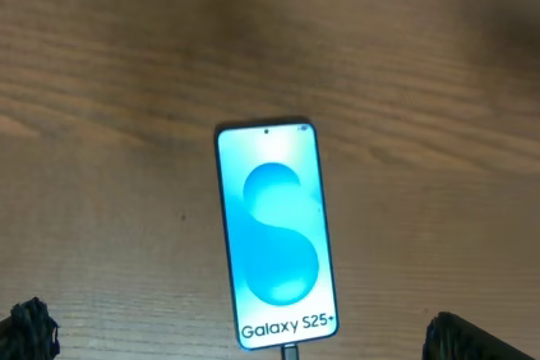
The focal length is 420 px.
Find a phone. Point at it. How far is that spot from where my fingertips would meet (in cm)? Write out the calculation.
Where the fingertips would meet: pixel (235, 337), depth ≈ 9.5 cm
Phone: pixel (275, 213), depth ≈ 29.7 cm
Ahead = object depth - fingertip depth = 29.7 - 9.5 = 20.2 cm
Right of the fingertips ≈ 2.6 cm
Down from the fingertips ≈ -1.7 cm
Distance = √(ahead² + right² + down²) = √(20.2² + 2.6² + (-1.7)²) = 20.4 cm
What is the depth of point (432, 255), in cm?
32.6
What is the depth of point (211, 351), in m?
0.29
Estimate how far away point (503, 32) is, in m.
0.35
